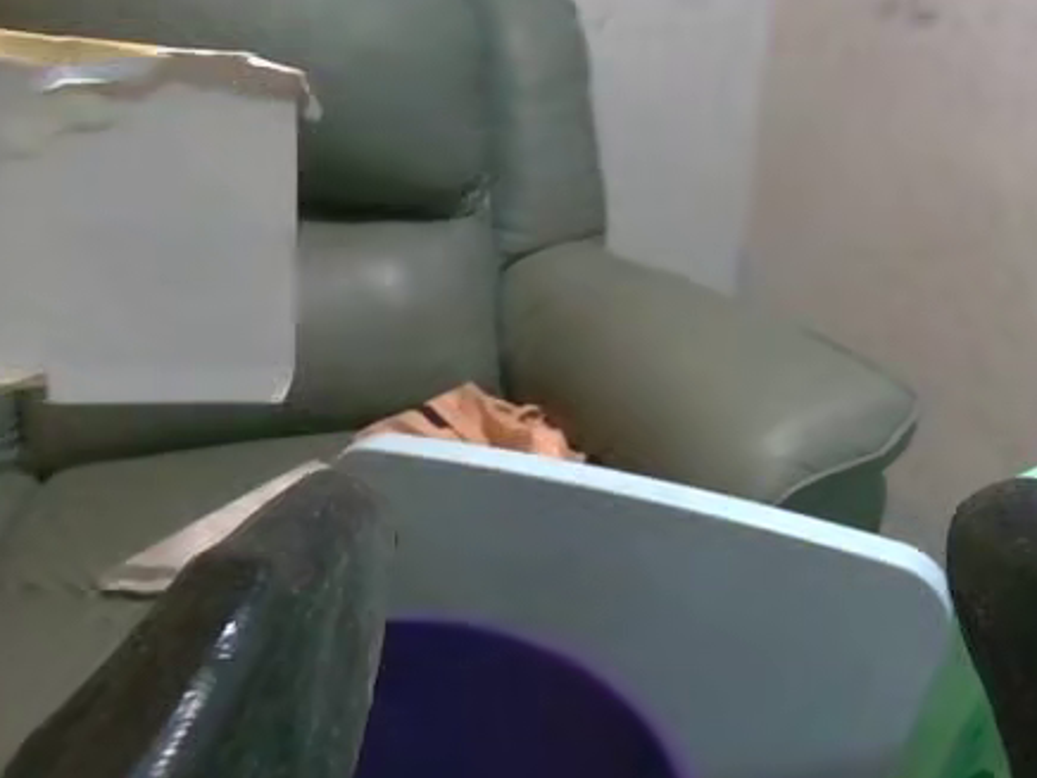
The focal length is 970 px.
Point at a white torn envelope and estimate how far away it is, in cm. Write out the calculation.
Location: (93, 191)
Opposite edges: (59, 401), (85, 42)
Size in the image = sqrt((85 - 59)^2 + (401 - 42)^2) = 360 px
True size ≈ 11.0 cm
Depth = focal length * true size / size in the image = 970 * 11.0 / 360 = 29.6 cm
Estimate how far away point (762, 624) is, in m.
0.536
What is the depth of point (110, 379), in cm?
31.6
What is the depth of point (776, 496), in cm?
81.1
